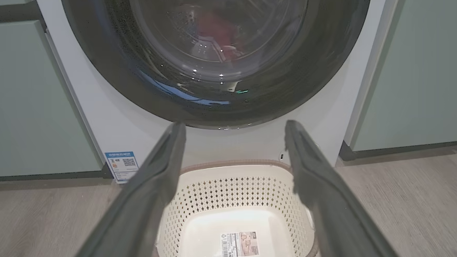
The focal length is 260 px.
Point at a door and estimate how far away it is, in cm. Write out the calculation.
Location: (82, 22)
Endpoints: (69, 24), (363, 24)
Apparent span = 363 - 69 = 294 px
Actual span ≈ 48.3 cm
Depth = focal length · actual span / apparent span = 260 · 48.3 / 294 = 42.7 cm
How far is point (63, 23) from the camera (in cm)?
42.2
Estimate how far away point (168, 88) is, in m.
0.496
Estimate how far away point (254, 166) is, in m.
0.580
